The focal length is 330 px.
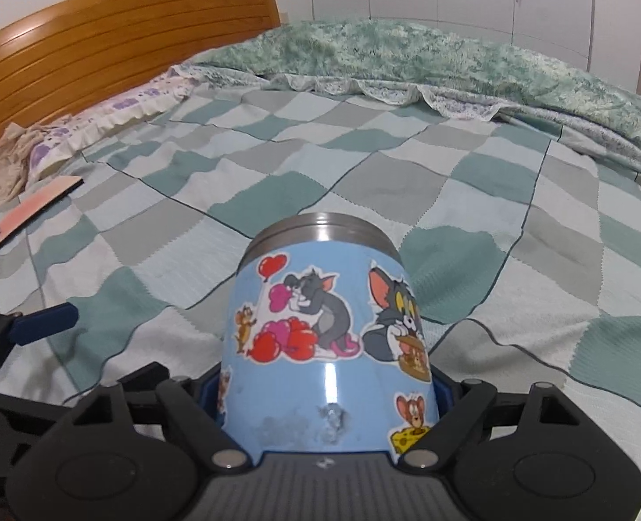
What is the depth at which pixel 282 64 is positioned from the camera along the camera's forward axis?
2.767 ft

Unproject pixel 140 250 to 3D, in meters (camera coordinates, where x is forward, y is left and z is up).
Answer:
(0.297, 0.184, 0.013)

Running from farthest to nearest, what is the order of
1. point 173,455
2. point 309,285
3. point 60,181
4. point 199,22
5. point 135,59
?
1. point 199,22
2. point 135,59
3. point 60,181
4. point 309,285
5. point 173,455

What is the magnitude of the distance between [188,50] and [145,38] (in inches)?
8.91

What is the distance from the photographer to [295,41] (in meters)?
0.849

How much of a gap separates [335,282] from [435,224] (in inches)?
8.54

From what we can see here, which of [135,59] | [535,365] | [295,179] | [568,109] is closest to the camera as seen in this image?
[535,365]

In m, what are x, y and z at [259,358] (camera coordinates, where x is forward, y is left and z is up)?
(0.087, 0.017, -0.027)

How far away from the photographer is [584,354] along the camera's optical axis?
0.169 meters

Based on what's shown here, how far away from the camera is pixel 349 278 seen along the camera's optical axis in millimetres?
102

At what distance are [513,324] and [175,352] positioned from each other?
8.69 inches

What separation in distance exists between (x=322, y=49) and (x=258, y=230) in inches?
30.18

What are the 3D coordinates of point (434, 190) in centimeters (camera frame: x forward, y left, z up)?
(33.2, -12.2, 7.7)

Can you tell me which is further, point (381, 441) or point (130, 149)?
point (130, 149)

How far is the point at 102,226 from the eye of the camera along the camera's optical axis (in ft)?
1.112

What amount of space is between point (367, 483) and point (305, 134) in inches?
19.92

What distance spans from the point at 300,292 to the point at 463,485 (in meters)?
0.070

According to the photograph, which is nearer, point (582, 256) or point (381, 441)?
point (381, 441)

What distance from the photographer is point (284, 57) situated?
2.803 feet

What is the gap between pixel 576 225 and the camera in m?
0.283

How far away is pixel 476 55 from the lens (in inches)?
23.85

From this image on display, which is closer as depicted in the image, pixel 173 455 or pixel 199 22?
pixel 173 455

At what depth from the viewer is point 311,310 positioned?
0.307 feet
